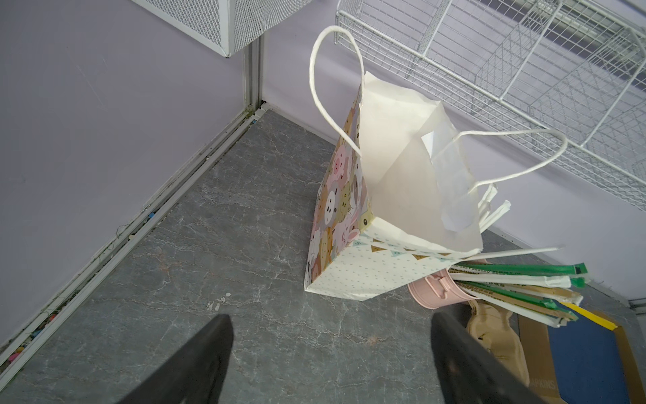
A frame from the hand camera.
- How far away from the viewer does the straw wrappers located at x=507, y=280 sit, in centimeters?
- 34.1 cm
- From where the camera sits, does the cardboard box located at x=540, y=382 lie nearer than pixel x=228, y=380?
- Nope
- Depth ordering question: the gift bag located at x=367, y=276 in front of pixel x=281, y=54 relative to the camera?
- Yep
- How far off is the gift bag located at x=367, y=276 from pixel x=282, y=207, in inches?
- 9.4 in
